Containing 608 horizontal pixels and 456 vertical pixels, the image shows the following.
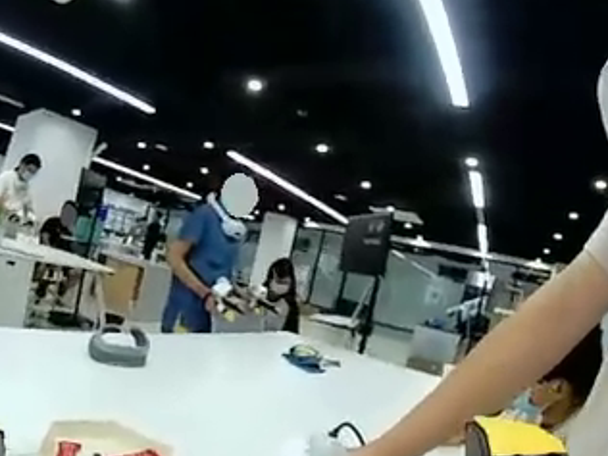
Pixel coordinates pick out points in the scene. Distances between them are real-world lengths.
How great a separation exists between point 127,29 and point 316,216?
153.88 inches

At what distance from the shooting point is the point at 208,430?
0.734 metres

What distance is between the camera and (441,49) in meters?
2.214

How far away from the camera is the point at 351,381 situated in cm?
145.2

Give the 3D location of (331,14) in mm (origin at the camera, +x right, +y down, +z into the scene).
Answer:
(251, -1492, 2593)

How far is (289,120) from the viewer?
14.934 ft

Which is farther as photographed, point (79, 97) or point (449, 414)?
point (79, 97)

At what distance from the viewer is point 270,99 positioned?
4115 mm

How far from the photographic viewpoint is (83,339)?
1058 mm

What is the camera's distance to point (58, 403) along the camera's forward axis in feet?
2.006

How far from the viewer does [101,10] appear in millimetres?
2698

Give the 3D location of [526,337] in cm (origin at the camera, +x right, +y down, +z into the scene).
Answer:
(25.2, 11.6, 39.3)

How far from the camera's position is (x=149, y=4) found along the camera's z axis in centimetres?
263.6

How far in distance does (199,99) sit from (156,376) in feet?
12.833

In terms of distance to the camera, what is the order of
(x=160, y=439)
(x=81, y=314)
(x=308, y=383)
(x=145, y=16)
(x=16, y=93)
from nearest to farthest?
1. (x=160, y=439)
2. (x=308, y=383)
3. (x=145, y=16)
4. (x=81, y=314)
5. (x=16, y=93)

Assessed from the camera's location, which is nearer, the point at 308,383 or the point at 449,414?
the point at 449,414

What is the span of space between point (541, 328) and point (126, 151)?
604.8 centimetres

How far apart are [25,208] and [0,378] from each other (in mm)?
3748

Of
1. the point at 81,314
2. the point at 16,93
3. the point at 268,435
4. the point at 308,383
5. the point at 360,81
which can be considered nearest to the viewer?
the point at 268,435

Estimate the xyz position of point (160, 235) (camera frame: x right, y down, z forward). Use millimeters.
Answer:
(-1946, 101, 5315)

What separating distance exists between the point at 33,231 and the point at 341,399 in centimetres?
385.9

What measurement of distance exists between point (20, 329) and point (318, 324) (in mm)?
1695

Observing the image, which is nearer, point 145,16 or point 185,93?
point 145,16
